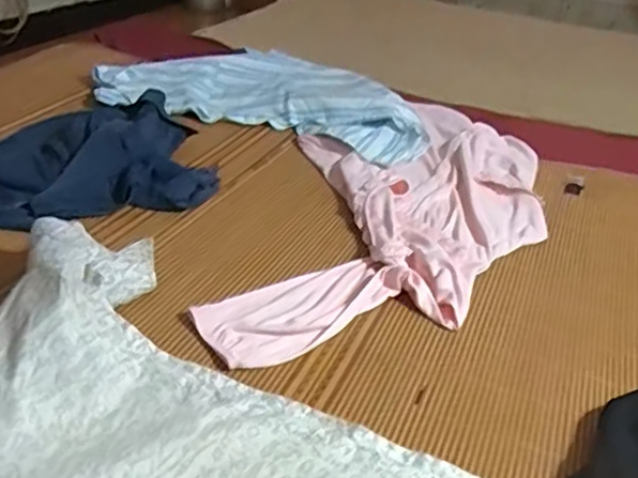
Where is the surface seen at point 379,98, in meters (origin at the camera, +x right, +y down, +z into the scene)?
(0.110, -0.254, 1.213)

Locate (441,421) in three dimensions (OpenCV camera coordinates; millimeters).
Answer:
(121, 180, 652)

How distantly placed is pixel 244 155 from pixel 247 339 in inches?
18.38

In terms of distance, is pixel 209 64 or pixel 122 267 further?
pixel 209 64

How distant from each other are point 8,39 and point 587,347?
8.296 ft

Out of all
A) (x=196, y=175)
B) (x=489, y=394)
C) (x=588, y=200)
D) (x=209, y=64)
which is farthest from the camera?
(x=209, y=64)

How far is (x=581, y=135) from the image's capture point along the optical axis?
128.4 centimetres

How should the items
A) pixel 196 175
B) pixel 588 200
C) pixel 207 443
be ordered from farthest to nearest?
1. pixel 588 200
2. pixel 196 175
3. pixel 207 443

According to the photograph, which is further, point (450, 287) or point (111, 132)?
point (111, 132)

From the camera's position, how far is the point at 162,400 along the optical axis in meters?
0.622

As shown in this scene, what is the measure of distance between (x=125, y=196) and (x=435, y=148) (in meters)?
0.523

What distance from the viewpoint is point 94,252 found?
2.387 ft

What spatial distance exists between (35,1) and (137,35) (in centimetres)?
106.5

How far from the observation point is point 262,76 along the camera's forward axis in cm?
128.5

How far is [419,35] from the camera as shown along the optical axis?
1.884 m

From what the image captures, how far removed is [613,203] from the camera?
1.057 m

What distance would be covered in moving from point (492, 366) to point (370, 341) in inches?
5.36

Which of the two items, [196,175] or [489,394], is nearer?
[489,394]

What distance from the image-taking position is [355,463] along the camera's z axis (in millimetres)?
569

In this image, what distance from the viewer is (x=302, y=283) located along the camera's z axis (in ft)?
2.666

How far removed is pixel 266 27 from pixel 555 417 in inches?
59.20

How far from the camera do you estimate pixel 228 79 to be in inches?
50.94

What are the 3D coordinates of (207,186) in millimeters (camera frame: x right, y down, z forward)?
(-156, -73, 953)
